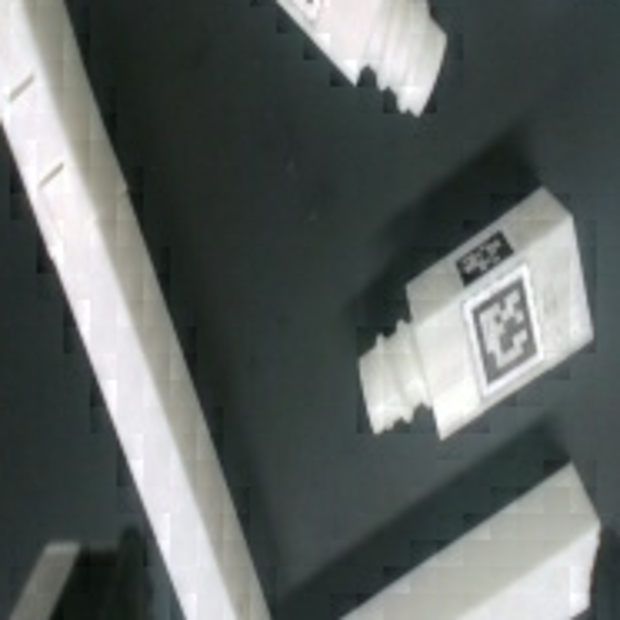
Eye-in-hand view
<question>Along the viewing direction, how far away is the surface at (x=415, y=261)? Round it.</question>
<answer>Along the camera's viewing axis, the surface at (x=415, y=261) is 23 cm out.</answer>
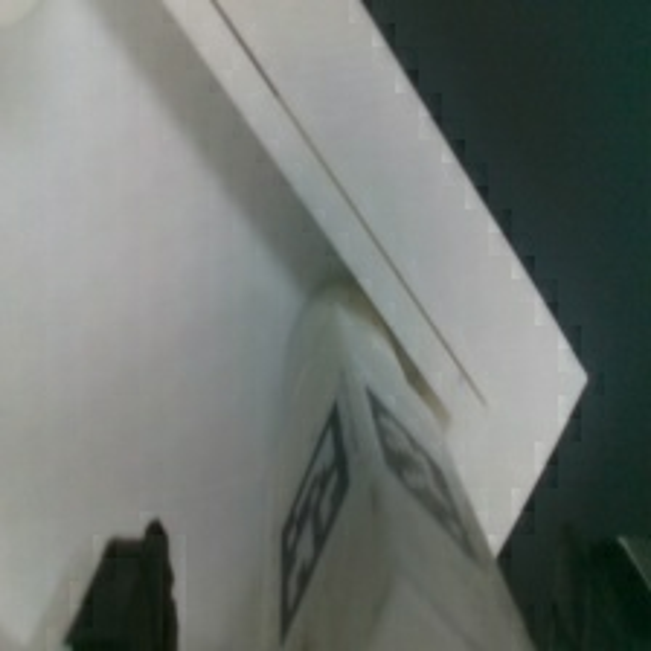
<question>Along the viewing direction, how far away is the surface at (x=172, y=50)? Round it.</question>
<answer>Along the camera's viewing axis, the surface at (x=172, y=50) is 12 cm out.</answer>
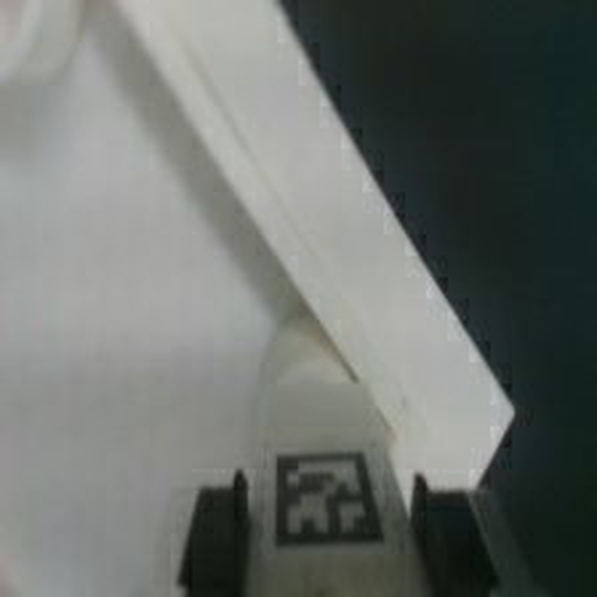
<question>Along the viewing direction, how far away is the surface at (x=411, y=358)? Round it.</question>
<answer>Along the camera's viewing axis, the surface at (x=411, y=358) is 13 cm out.</answer>
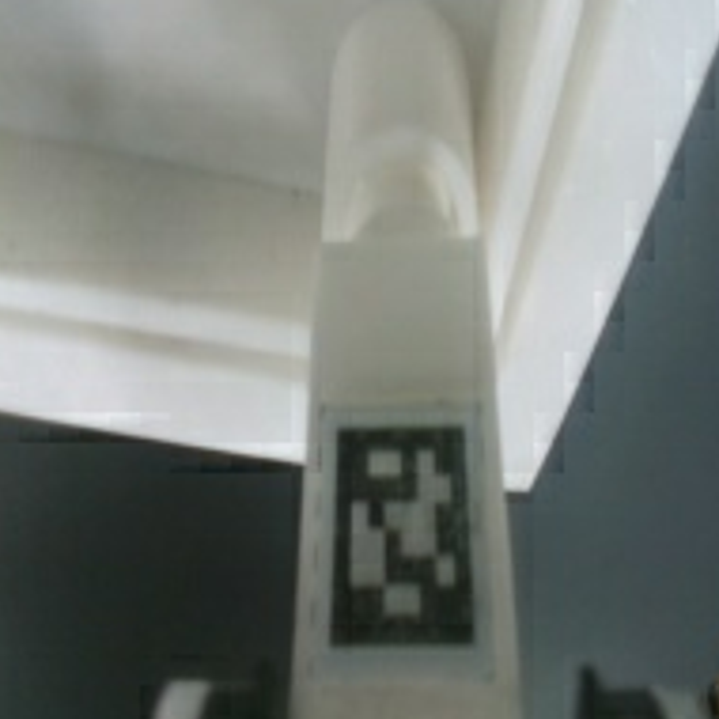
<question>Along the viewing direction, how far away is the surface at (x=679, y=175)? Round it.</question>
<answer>Along the camera's viewing axis, the surface at (x=679, y=175) is 15 cm out.</answer>
